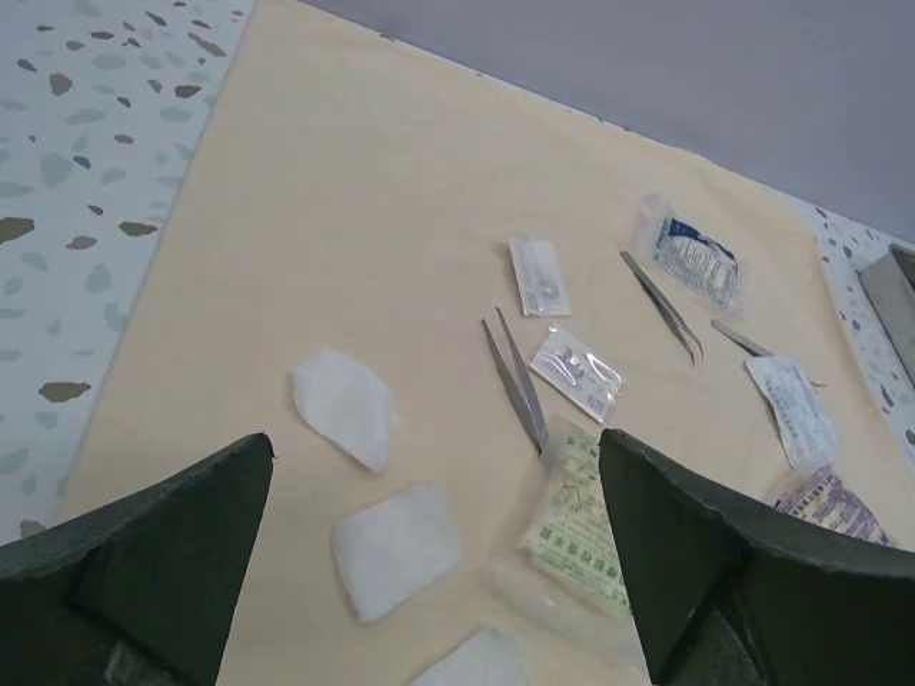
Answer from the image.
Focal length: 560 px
Tell me which way, left or right, the TCP should go for the white paper sachet at pixel column 345, row 400.
left
Does the TCP fall short of the white paper sachet at pixel column 345, row 400 after 52 millimetres along its heading?
yes
